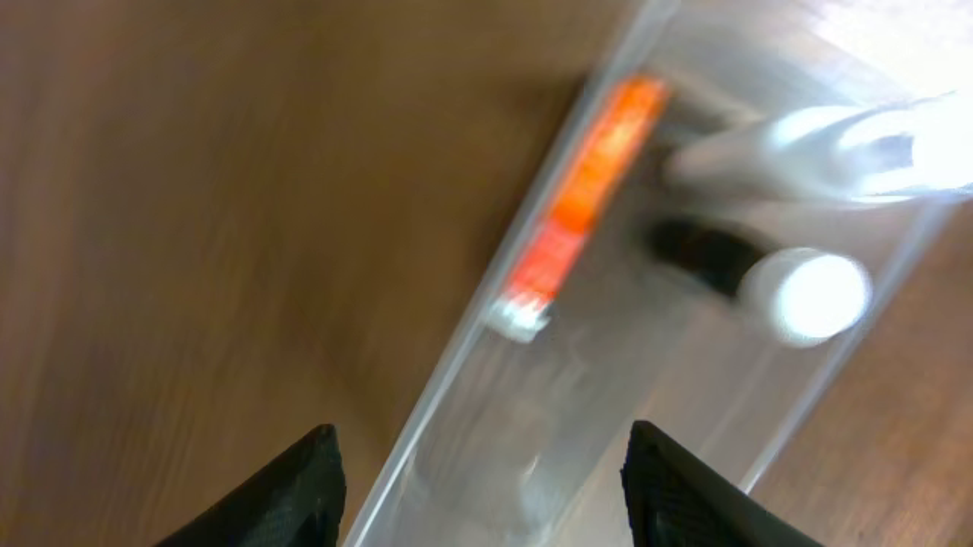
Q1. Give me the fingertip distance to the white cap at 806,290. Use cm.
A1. Something like 14.0 centimeters.

